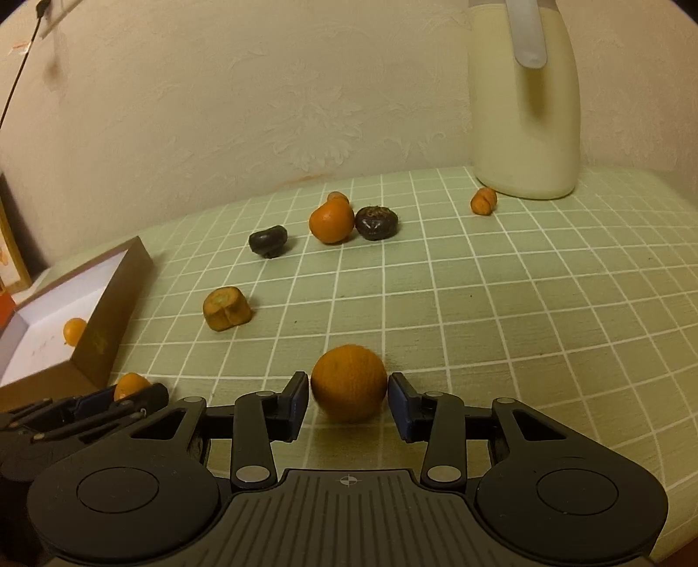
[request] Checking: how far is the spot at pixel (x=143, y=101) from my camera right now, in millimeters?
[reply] 359 mm.
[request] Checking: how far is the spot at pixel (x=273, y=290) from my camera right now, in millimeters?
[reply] 267 mm.
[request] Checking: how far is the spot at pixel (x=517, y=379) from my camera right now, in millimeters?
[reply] 160 mm.
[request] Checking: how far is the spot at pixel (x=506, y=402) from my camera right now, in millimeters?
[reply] 85 mm.
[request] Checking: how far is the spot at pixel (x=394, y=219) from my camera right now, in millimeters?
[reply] 283 mm.
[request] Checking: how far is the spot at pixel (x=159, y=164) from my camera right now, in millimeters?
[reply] 431 mm.
